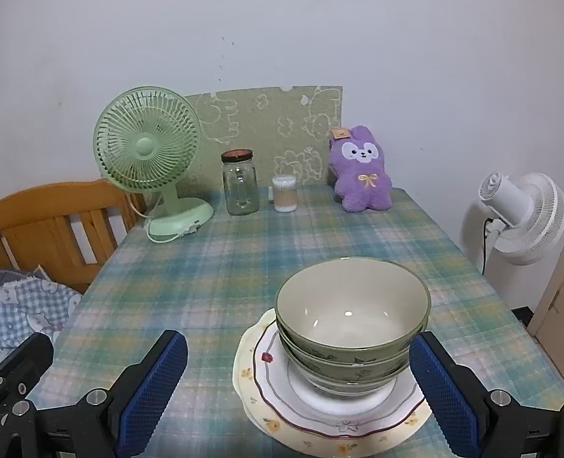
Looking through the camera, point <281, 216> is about 26.5 inches away.
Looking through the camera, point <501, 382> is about 9.9 inches away.
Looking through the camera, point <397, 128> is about 29.0 inches away.
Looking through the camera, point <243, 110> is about 28.1 inches away.
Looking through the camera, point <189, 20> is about 23.2 inches away.
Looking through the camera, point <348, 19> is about 23.6 inches away.
